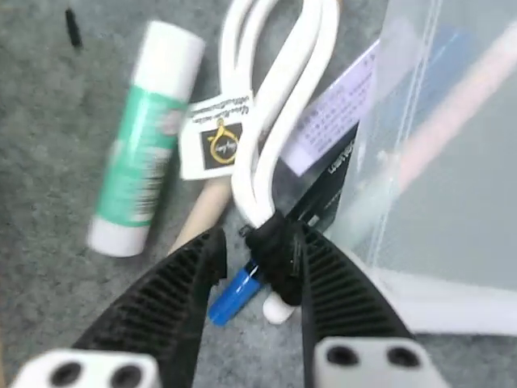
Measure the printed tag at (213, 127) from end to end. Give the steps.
Actual span ≈ 3.0 cm
Edges: (198, 179), (223, 94)
Span in pixels = √((223 - 198)² + (179 - 94)²) = 89 px
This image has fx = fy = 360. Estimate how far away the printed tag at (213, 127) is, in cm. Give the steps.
Depth = focal length · actual span / span in pixels = 360 · 3.0 / 89 = 12.1 cm
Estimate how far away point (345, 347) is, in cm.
7.6
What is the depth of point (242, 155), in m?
0.122
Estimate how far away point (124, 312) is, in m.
0.090
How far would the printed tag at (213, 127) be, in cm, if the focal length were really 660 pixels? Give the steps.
Depth = focal length · actual span / span in pixels = 660 · 3.0 / 89 = 22.2 cm
